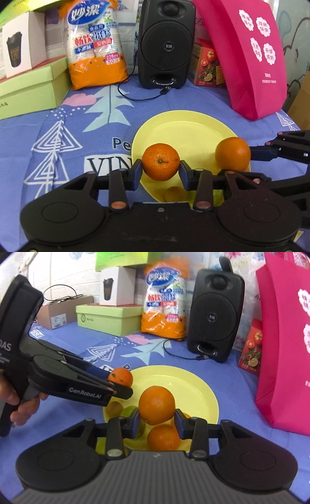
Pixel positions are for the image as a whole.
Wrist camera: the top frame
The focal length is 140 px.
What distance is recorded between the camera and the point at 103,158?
17.8 cm

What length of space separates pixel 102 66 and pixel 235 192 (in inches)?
13.24

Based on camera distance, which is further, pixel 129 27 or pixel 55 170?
pixel 129 27

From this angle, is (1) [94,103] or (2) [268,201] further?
(1) [94,103]

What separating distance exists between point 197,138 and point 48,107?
30.5 centimetres

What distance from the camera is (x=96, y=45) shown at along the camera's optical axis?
26.4 centimetres

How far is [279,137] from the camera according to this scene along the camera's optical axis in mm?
138

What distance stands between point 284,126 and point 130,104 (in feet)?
1.42

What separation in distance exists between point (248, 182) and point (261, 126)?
29.4 centimetres

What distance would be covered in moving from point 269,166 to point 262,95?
7.21 inches

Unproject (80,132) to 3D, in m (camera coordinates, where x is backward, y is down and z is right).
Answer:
(-0.216, 0.007, -0.135)

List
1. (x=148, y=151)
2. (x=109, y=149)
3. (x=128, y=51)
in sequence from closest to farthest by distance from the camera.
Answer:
1. (x=148, y=151)
2. (x=109, y=149)
3. (x=128, y=51)

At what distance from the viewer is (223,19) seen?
0.795 ft

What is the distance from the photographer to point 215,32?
27.9 centimetres

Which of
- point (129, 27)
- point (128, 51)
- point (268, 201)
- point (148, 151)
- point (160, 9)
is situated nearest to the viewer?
point (268, 201)

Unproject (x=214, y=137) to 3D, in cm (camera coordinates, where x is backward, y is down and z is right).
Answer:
(-24.6, 1.7, 9.8)

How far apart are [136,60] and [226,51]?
0.26m

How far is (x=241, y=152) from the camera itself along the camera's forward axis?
13.7 centimetres

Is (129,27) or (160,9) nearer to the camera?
(160,9)

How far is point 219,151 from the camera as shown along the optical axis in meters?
0.16

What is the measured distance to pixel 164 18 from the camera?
23.4cm

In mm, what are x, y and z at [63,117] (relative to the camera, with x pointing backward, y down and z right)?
(-230, -20, -184)

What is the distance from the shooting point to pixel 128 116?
24.9 cm
